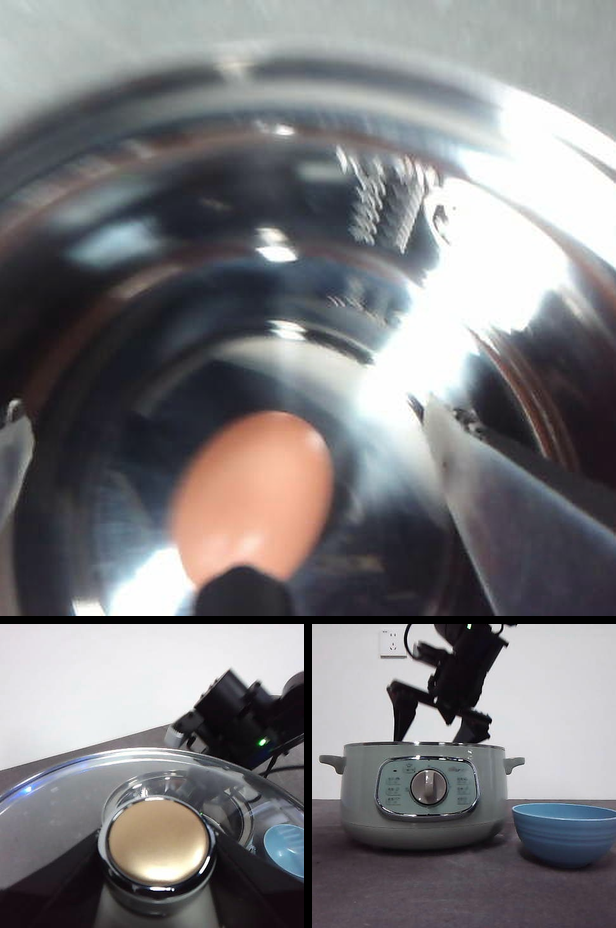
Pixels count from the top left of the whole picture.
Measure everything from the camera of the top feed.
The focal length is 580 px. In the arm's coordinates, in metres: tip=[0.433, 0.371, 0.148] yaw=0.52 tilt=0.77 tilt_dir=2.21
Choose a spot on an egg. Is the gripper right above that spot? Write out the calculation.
Egg: pixel (253, 495)
Where the gripper would land: (246, 442)
Error right in the image ≈ 0.001 m
Error up in the image ≈ -0.014 m
Image right, in the arm's axes = (cos(yaw), sin(yaw)) = (cos(0.52), sin(0.52)) = (0.868, 0.497)
Image up, in the arm's axes = (-sin(yaw), cos(yaw)) = (-0.497, 0.868)
Move = error right · image right + error up · image up = 0.001 · (0.868, 0.497) + (-0.014) · (-0.497, 0.868) = (0.008, -0.012) m
Goal = tip + move = (0.433, 0.371) + (0.008, -0.012) = (0.441, 0.359) m
Distance to move = √(0.008² + (-0.012)²) = 0.014 m
Lined up (within 0.02 m)? 0.014 < 0.02, so yes
